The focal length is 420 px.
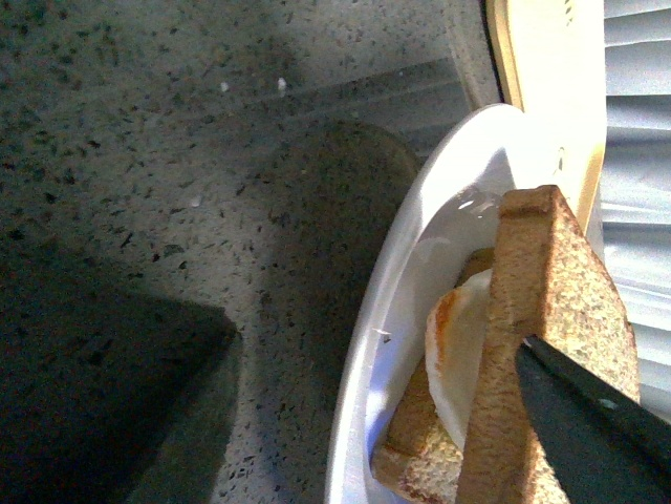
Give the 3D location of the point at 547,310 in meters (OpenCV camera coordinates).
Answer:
(0.067, 0.016, 0.132)

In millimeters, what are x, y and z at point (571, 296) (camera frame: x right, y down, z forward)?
(85, 14, 148)

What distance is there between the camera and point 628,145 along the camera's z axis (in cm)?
51.1

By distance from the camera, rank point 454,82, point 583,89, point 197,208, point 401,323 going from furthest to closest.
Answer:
point 583,89, point 454,82, point 401,323, point 197,208

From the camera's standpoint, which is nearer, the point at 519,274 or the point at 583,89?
the point at 519,274

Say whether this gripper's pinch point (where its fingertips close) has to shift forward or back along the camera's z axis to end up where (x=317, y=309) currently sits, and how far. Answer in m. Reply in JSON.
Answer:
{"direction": "forward", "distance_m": 0.023}

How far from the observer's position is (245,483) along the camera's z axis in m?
0.109

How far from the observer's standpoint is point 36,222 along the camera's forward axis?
0.228 feet

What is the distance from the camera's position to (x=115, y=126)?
7.7cm

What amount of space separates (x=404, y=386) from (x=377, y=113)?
0.341 feet

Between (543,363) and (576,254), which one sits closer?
(543,363)

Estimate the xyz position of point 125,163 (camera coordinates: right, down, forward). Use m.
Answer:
(-0.040, -0.018, 0.079)

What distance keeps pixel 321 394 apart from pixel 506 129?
4.56 inches

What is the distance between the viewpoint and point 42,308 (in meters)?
0.071

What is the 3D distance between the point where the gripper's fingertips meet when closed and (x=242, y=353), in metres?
0.032

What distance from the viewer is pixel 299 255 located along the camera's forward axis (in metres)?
0.117

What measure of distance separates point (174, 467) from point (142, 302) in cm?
3.2

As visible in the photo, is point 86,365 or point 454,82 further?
point 454,82

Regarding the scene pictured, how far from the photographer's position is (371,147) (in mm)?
140

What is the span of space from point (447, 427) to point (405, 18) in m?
0.149

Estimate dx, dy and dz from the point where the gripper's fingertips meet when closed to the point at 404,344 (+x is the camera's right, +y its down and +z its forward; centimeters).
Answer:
(1.8, 1.2, 6.2)

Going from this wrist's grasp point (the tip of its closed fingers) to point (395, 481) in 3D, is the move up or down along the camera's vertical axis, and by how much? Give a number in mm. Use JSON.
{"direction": "down", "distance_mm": 57}

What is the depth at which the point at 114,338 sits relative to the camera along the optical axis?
81 mm

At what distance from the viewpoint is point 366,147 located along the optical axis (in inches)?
5.40

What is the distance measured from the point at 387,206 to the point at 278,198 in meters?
0.052

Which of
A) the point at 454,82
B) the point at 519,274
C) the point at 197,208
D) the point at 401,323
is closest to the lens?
the point at 197,208

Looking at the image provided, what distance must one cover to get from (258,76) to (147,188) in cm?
4.1
